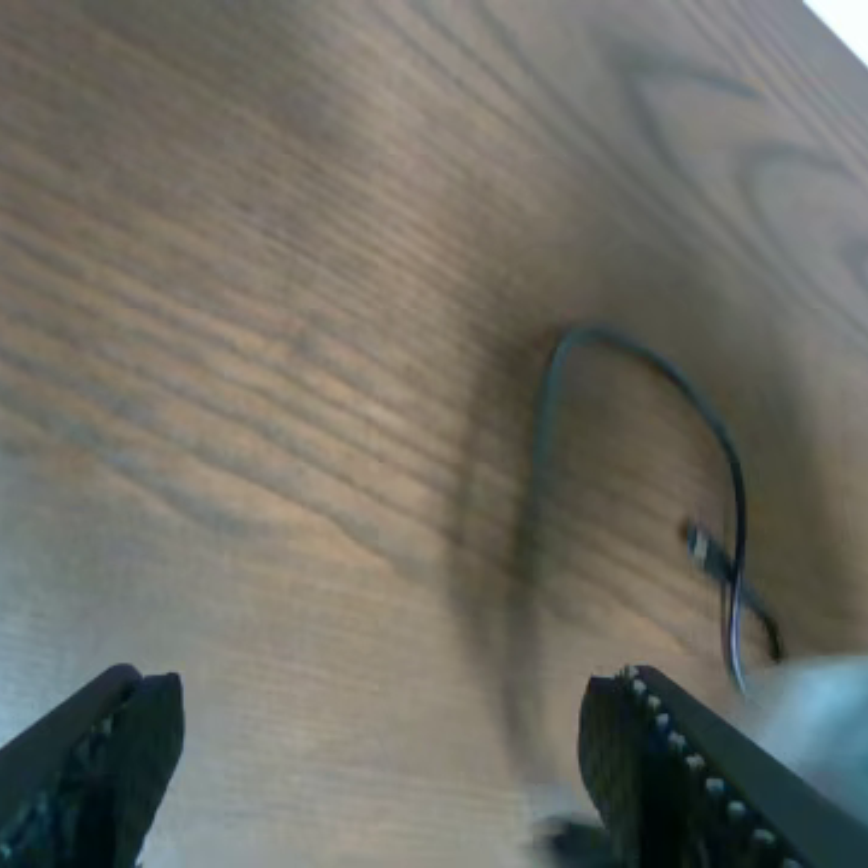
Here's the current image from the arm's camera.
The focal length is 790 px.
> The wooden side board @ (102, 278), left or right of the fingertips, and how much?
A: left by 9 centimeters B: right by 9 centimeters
A
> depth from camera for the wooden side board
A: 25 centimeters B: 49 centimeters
A
